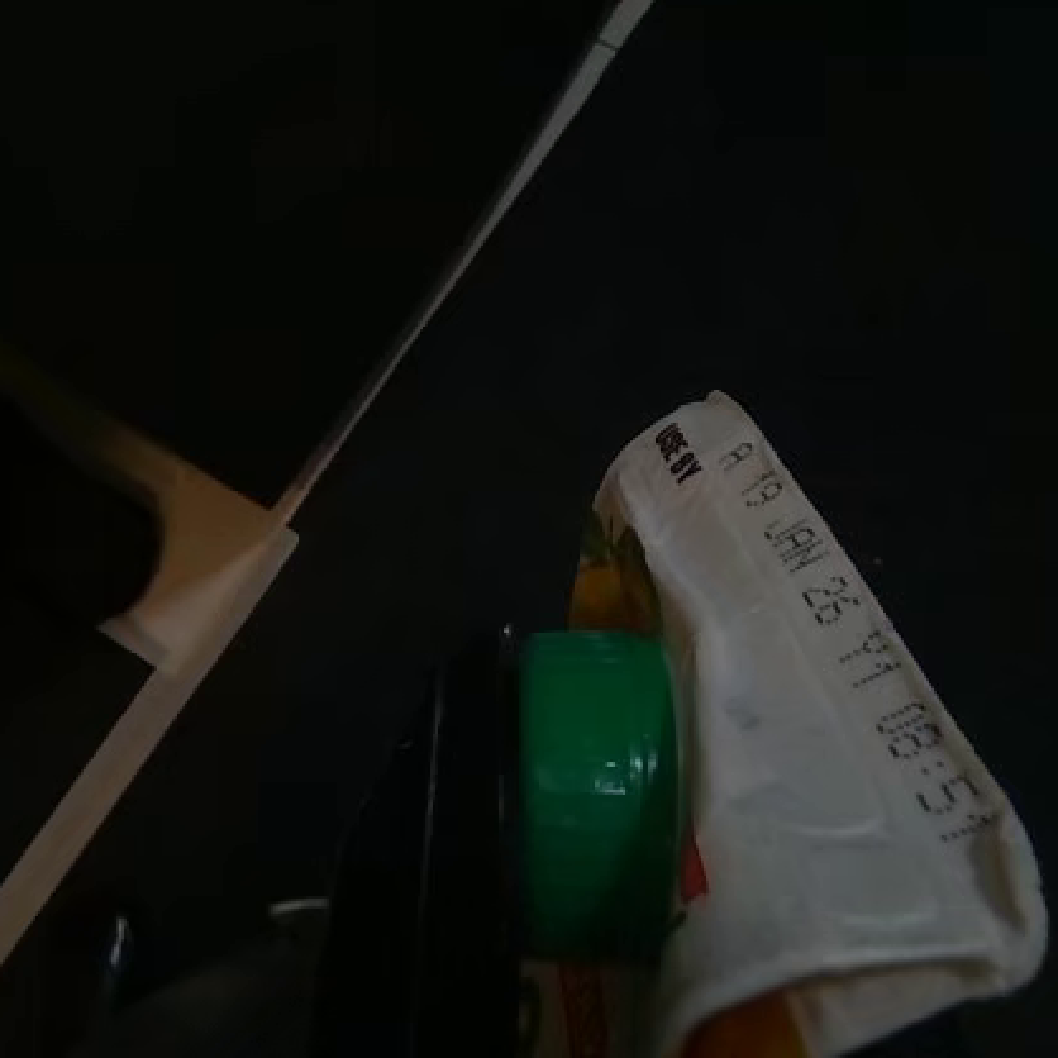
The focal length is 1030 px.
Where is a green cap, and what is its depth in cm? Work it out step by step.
Position in the image: (596, 689)
Endpoints: (599, 634), (599, 960)
Span in the image = 960 - 634 = 326 px
Real span ≈ 2.7 cm
Distance = focal length × real span / span in the image = 1030 × 2.7 / 326 = 8.5 cm
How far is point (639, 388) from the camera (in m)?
0.703
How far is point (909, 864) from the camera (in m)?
0.069
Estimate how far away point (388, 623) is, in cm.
67.3
